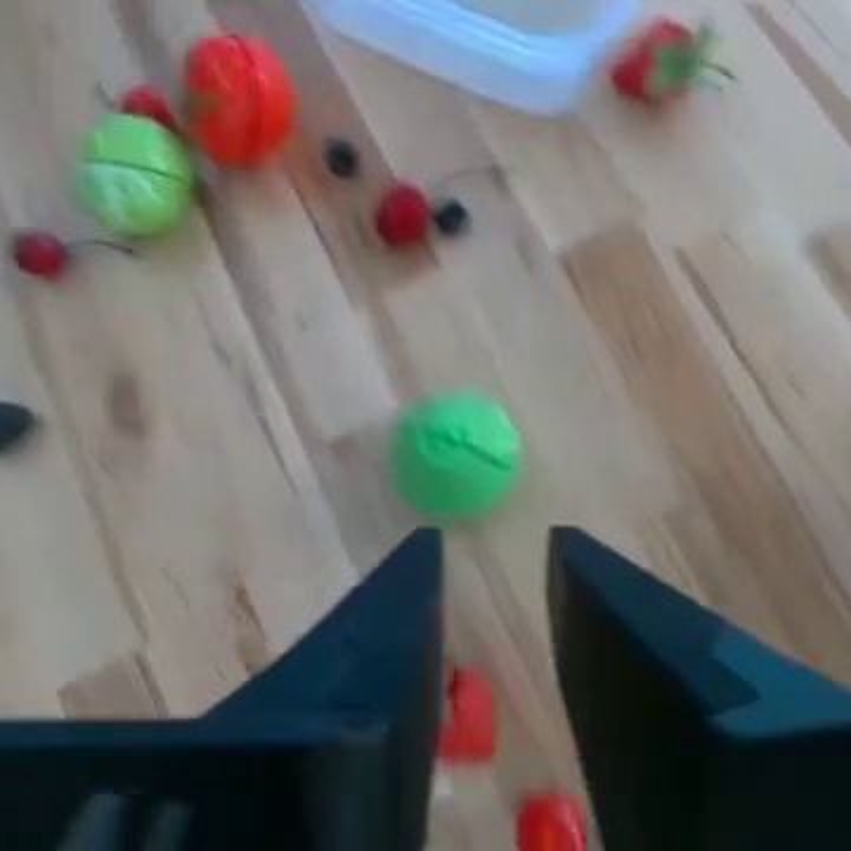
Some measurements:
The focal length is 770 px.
Want the green round near 135,180 closer to the image centre? Push it from which side, right or left?
=> left
Pushing the small red berry near 403,213 in a straight line until it touches the green round near 135,180: which way does the small red berry near 403,213 travel in the camera's view, right or left?
=> left
If the photo is revealed on screen with a downward wipe, which of the small red berry near 403,213 or the strawberry near 665,62 shows up first?
=> the strawberry
Suppose something hits the strawberry near 665,62 on the side next to the small red berry near 403,213. Does the strawberry near 665,62 move left or right in the image?
=> right
